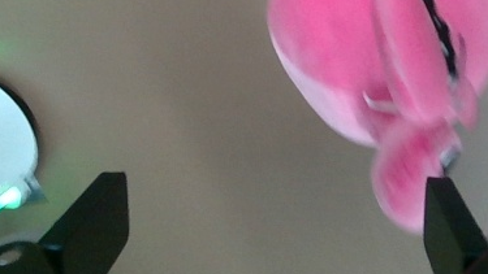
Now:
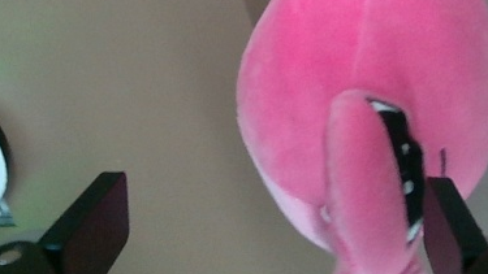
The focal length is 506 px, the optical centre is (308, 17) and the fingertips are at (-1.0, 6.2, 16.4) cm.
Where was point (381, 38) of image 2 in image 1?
out of view
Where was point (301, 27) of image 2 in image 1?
out of view
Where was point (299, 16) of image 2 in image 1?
out of view
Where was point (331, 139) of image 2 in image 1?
[381, 10]
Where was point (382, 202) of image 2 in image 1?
[430, 53]
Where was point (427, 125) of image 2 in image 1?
[448, 10]
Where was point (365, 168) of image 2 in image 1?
[414, 27]
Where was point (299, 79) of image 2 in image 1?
out of view
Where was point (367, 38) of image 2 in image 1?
out of view
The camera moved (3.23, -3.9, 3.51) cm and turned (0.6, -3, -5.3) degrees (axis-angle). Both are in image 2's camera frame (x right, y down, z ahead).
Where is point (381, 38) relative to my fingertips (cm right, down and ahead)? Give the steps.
In image 1: out of view, so can't triangulate
Depth by eye: about 22.1 cm
Right of the camera = (x - centre x) * depth / focal length = (381 - 308) * 22.1 / 506 = 3.2 cm
Down from the camera = (y - centre y) * depth / focal length = (38 - 17) * 22.1 / 506 = 0.9 cm
From the fingertips = (right, down, depth) - fingertips = (3.2, 0.9, 22.1) - (-1.0, 6.2, 16.4) = (4.2, -5.3, 5.7) cm
Would closing now pinch that exact spot? no
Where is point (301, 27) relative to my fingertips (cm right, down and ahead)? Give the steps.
In image 1: out of view, so can't triangulate
Depth by eye: about 23.9 cm
Right of the camera = (x - centre x) * depth / focal length = (301 - 308) * 23.9 / 506 = -0.3 cm
Down from the camera = (y - centre y) * depth / focal length = (27 - 17) * 23.9 / 506 = 0.5 cm
From the fingertips = (right, down, depth) - fingertips = (-0.3, 0.5, 23.9) - (-1.0, 6.2, 16.4) = (0.7, -5.7, 7.5) cm
Would closing now pinch that exact spot? no
